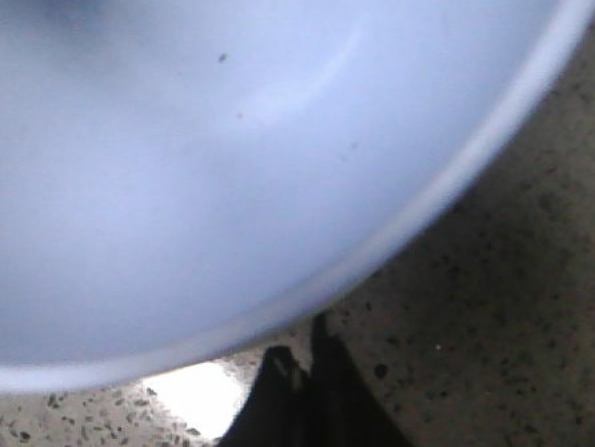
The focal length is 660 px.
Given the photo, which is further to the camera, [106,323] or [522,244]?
[522,244]

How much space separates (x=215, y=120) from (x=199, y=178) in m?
0.019

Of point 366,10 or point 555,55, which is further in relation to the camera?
point 366,10

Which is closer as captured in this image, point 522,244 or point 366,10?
point 366,10

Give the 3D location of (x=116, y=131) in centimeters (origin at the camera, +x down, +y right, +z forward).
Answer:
(-2.0, -4.0, 14.5)

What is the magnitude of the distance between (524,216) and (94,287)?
0.101 metres

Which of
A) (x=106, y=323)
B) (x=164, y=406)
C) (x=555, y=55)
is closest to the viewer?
(x=555, y=55)

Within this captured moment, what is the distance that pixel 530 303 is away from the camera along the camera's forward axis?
0.155 meters

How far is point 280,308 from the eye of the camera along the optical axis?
3.98 inches

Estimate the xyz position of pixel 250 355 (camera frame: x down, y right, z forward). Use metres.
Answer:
(0.031, -0.011, 0.156)

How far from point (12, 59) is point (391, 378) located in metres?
0.111

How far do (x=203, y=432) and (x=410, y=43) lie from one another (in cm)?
9.8

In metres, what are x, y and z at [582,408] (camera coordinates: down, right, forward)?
(0.042, 0.064, 0.151)

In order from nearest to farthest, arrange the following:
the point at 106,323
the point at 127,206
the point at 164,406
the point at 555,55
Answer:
the point at 555,55, the point at 106,323, the point at 127,206, the point at 164,406

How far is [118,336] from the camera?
0.351 feet

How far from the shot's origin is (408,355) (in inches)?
6.09

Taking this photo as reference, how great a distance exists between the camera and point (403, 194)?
0.097 metres

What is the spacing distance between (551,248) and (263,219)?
77mm

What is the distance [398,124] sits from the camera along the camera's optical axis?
10.9cm

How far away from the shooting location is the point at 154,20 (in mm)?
153

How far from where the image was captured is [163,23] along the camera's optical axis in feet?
0.502

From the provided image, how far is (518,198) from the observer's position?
0.526ft

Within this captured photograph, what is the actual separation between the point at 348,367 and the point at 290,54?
7.7 cm
